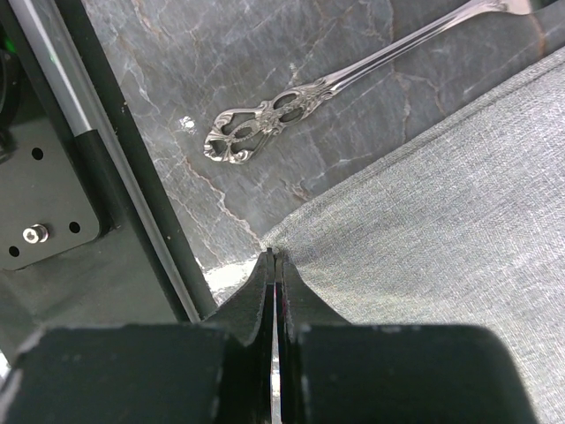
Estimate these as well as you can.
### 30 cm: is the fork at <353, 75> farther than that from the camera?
no

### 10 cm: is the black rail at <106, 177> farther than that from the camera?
yes

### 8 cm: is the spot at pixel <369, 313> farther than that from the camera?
yes

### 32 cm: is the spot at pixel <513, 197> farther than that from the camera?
no

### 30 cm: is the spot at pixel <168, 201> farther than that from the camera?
no

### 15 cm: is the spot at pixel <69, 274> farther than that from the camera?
yes

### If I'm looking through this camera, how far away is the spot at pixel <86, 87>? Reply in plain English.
It's roughly 17.3 cm from the lens.

